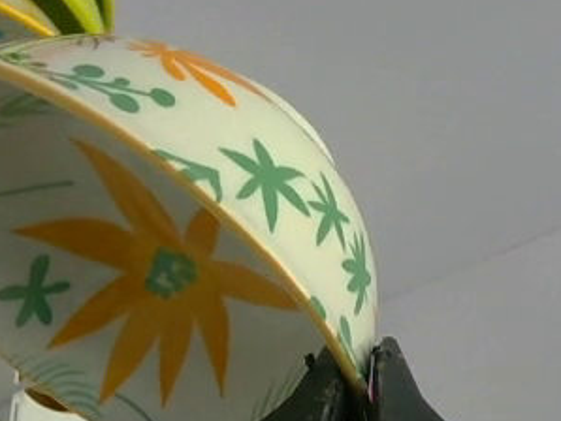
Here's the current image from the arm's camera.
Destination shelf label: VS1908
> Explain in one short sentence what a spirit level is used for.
A spirit level is used to check whether a surface is perfectly horizontal or vertical.
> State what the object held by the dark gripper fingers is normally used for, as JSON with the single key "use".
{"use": "holding or serving food"}
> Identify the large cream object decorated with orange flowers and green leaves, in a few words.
A flowered bowl
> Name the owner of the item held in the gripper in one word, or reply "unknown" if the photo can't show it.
Unknown
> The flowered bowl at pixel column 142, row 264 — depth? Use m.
0.197 m
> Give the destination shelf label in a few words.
Shelf label VS1908
